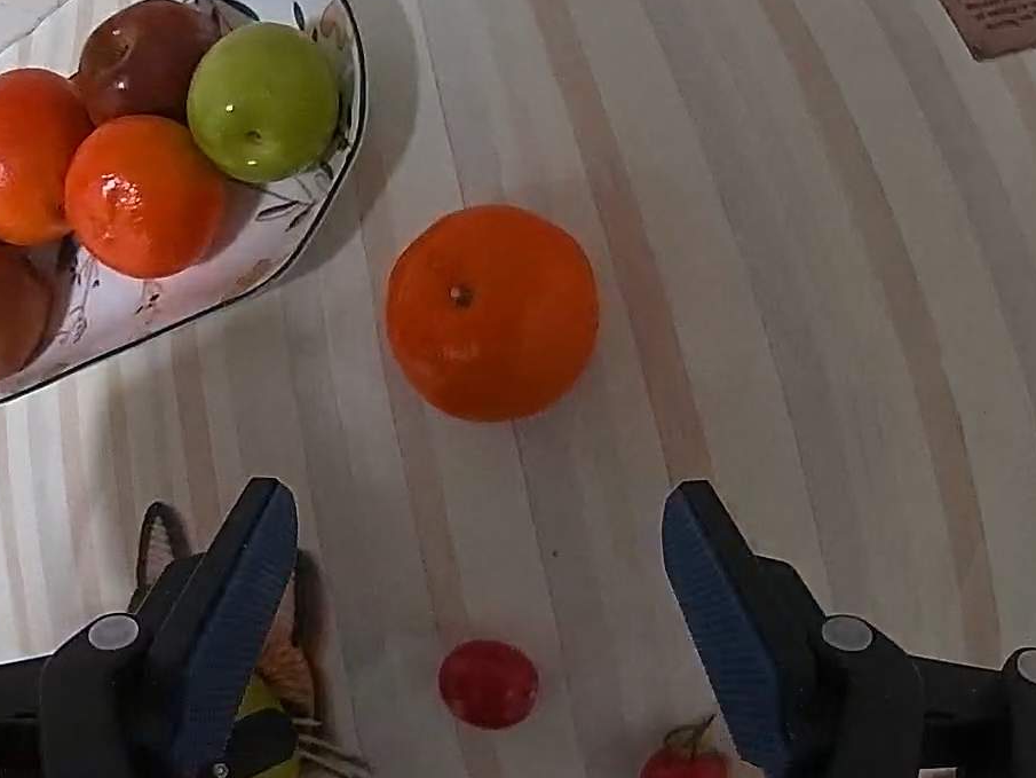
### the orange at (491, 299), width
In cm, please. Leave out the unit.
6

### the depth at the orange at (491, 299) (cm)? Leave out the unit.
19

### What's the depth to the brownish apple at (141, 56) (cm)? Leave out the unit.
24

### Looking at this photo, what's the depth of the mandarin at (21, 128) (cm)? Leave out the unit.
25

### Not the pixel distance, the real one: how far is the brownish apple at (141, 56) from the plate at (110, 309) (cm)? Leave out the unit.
11

